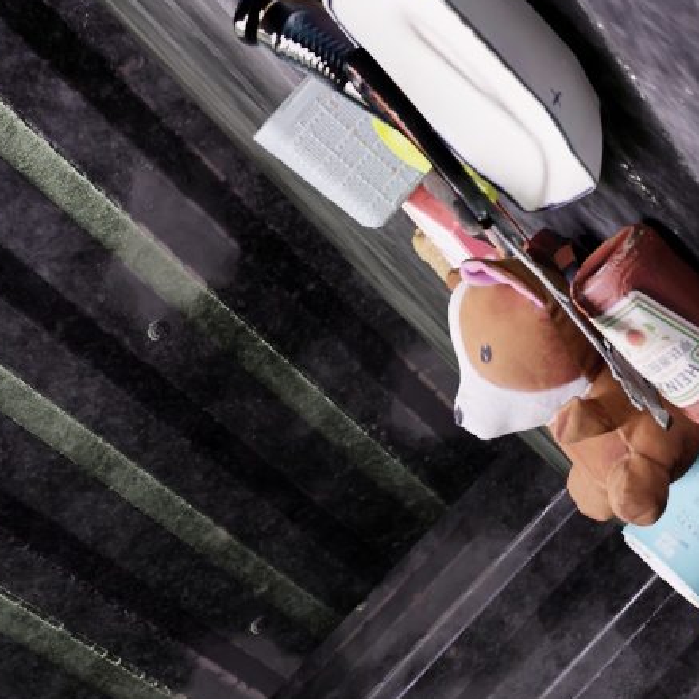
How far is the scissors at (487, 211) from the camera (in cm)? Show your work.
Edge pixels: (349, 56), (642, 401)
Actual size parallel to the image plane ≈ 23.9 cm
Size in pixels = √((642 - 349)² + (401 - 56)²) = 453 px
Focal length ≈ 1460 px
Distance = focal length × actual size / size in pixels = 1460 × 23.9 / 453 = 77.0 cm
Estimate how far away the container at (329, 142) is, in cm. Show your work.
Edge pixels: (282, 102), (405, 200)
Actual size parallel to the image plane ≈ 11.6 cm
Size in pixels = √((405 - 282)² + (200 - 102)²) = 157 px
Distance = focal length × actual size / size in pixels = 1460 × 11.6 / 157 = 107.9 cm
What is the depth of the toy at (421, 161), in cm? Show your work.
Edge pixels: (373, 128), (498, 196)
Actual size parallel to the image plane ≈ 9.6 cm
Size in pixels = √((498 - 373)² + (196 - 128)²) = 142 px
Distance = focal length × actual size / size in pixels = 1460 × 9.6 / 142 = 98.7 cm
